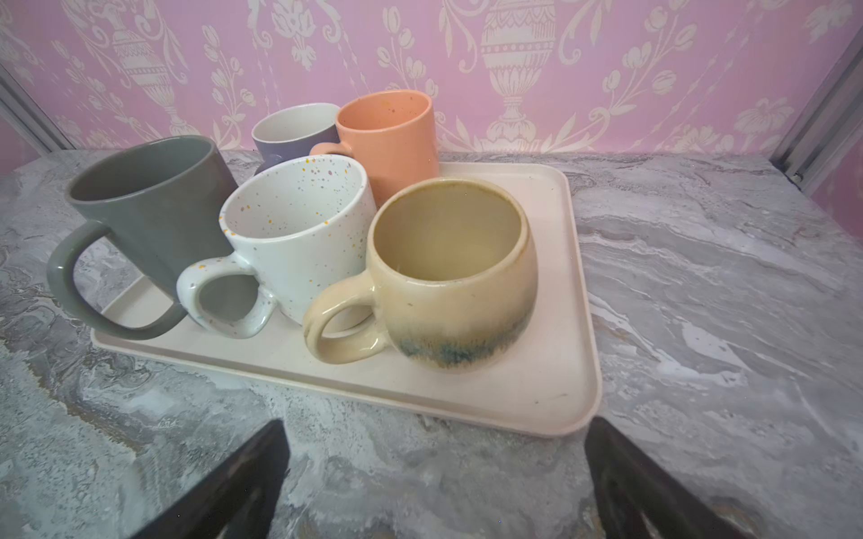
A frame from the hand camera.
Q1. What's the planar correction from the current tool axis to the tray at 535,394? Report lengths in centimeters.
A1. right by 6.3 cm, down by 6.2 cm

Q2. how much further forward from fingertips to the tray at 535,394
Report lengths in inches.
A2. 2.7 in

